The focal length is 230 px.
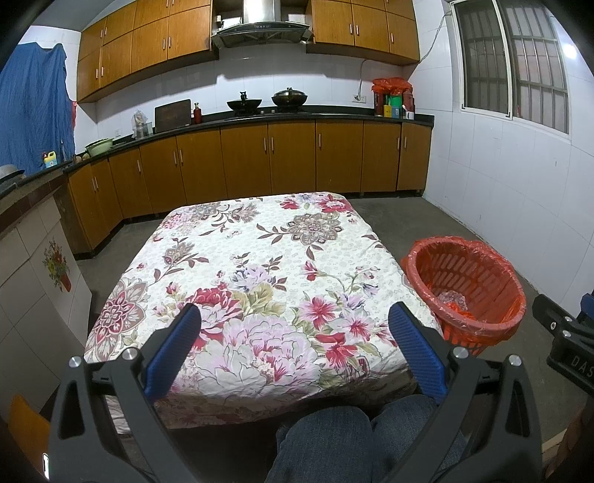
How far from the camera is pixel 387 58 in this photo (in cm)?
165.1

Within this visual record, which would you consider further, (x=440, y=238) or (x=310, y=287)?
(x=440, y=238)

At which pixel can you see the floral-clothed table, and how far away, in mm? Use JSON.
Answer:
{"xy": [259, 268], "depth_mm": 399}

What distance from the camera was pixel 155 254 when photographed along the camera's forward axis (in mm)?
445

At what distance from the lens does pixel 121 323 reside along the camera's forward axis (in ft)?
0.887

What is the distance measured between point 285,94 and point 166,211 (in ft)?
4.775

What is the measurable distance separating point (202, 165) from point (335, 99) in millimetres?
1489

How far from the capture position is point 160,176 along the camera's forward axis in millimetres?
1653

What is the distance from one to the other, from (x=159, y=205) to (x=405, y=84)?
2.746m

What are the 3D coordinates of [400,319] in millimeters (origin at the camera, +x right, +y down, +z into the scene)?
(51, 38, 99)

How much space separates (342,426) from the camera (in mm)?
212

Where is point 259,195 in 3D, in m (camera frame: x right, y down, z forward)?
(-0.304, -0.396, 1.891)

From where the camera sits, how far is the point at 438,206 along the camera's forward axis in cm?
185.7

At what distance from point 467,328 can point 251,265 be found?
1.236 ft

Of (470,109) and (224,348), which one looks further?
(470,109)

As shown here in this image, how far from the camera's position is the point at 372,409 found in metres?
0.272

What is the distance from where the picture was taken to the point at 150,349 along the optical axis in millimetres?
67

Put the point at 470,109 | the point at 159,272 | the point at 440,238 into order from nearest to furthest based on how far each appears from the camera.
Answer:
the point at 159,272 < the point at 440,238 < the point at 470,109

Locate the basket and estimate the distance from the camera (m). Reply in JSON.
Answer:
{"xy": [479, 275], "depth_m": 0.414}
